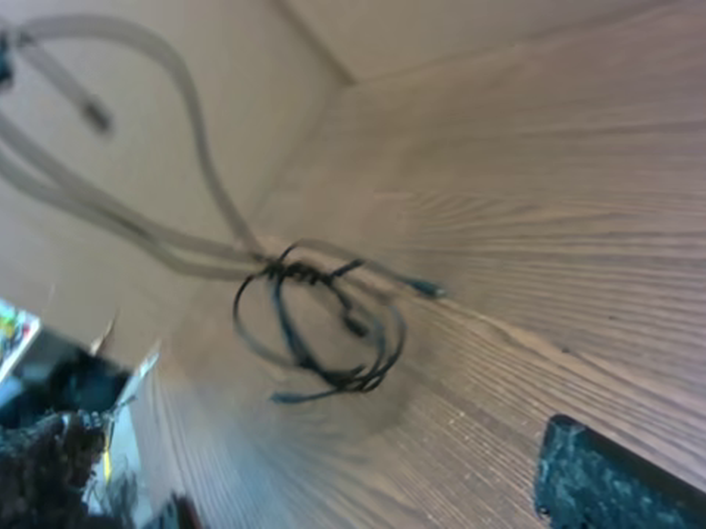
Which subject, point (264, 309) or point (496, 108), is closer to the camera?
point (496, 108)

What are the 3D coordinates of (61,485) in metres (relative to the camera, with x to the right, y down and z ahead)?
(-0.050, 0.038, 0.078)

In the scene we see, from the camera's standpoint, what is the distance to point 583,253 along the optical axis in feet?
1.306

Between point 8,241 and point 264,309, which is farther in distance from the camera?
point 8,241

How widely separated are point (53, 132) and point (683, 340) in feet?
3.052

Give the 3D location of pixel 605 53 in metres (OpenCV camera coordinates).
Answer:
(0.266, -0.223, 0.518)

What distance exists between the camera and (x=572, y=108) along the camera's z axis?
503 mm

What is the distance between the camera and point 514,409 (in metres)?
0.365

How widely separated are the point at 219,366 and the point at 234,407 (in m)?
0.112

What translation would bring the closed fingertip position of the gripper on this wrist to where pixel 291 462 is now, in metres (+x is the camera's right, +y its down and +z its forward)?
(-0.058, 0.173, 0.404)

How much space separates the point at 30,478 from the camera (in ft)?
0.229

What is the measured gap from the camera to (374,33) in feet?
2.729

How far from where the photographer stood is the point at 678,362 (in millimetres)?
308

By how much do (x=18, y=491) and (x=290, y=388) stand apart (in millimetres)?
515

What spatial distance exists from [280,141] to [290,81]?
127mm

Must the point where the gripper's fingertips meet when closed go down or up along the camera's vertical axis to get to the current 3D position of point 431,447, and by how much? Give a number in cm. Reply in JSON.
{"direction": "down", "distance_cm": 11.5}

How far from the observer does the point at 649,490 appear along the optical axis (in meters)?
0.068

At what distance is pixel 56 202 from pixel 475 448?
0.819 metres

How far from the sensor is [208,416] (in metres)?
0.670

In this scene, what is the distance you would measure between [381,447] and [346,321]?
17.3 cm

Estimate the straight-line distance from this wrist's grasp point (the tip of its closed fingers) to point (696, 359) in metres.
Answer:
0.301

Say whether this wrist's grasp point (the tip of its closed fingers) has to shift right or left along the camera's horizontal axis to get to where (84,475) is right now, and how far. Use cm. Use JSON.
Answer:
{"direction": "left", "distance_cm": 4.5}

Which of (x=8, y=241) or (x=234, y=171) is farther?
(x=234, y=171)

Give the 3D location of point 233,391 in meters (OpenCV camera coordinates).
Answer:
(-0.167, 0.177, 0.657)

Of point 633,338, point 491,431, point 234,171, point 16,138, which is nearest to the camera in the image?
point 633,338

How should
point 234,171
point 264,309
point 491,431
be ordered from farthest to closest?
point 234,171 → point 264,309 → point 491,431

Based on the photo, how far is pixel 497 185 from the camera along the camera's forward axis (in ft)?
1.696
